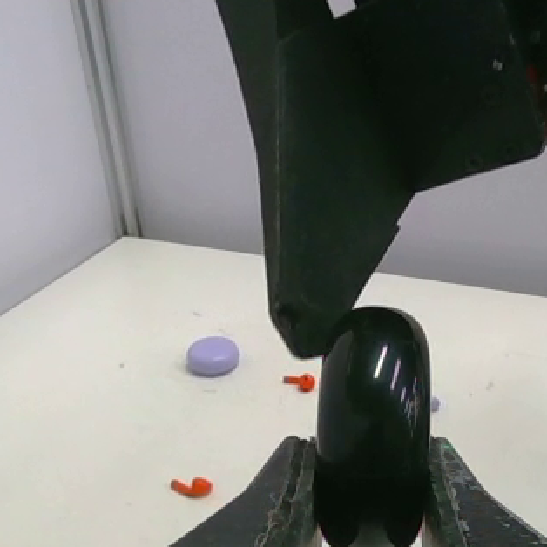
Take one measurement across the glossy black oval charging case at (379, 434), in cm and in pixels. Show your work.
Physical size ~ 2.0 cm
Edge pixels: (317, 432), (429, 436)
Size in the image = sqrt((429 - 317)**2 + (436 - 432)**2) = 112 px
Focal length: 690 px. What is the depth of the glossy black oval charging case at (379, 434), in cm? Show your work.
Depth = focal length * physical size / size in the image = 690 * 2.0 / 112 = 12.3 cm
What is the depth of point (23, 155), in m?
0.763
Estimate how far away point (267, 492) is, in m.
0.107
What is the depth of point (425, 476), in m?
0.121
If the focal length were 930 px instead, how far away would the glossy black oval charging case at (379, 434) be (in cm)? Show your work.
Depth = focal length * physical size / size in the image = 930 * 2.0 / 112 = 16.6 cm
